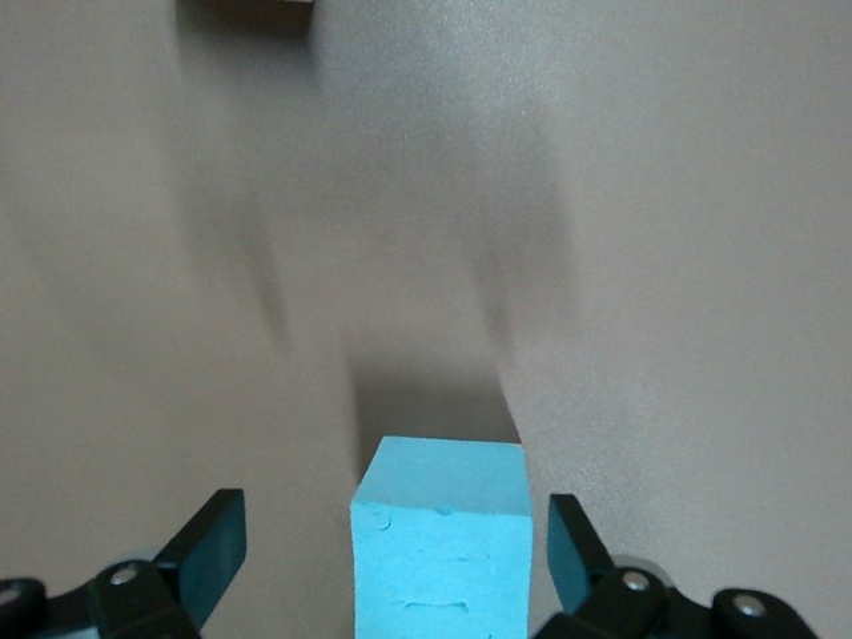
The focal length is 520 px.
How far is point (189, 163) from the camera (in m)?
0.218
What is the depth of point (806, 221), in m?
0.193
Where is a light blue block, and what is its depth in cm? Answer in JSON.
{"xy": [442, 509], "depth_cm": 17.3}
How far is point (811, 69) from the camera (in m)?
0.184
